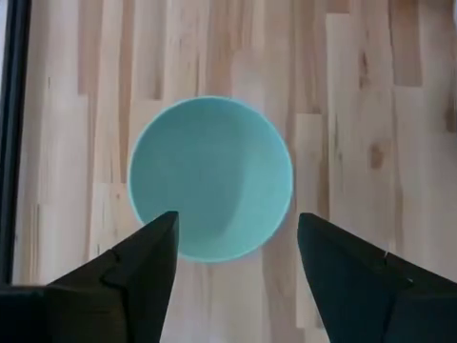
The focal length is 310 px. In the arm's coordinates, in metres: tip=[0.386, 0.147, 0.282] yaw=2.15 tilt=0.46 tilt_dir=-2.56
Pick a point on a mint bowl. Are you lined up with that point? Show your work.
Mint bowl: pixel (209, 176)
Spot straight below the gripper: (226, 215)
Error right in the picture ≈ -0.019 m
Error up in the picture ≈ 0.044 m
Picture right, in the arm's axes = (cos(yaw), sin(yaw)) = (cos(2.15), sin(2.15)) = (-0.547, 0.837)
Picture up, in the arm's axes = (-sin(yaw), cos(yaw)) = (-0.837, -0.547)
Move = error right * picture right + error up * picture up = -0.019 * (-0.547, 0.837) + 0.044 * (-0.837, -0.547) = (-0.026, -0.040) m
New position = tip + move = (0.386, 0.147) + (-0.026, -0.040) = (0.360, 0.107) m
Length of the move = sqrt((-0.026)^2 + (-0.040)^2) = 0.048 m
Lined up (within 0.02 m)? 0.048 >= 0.02, so no
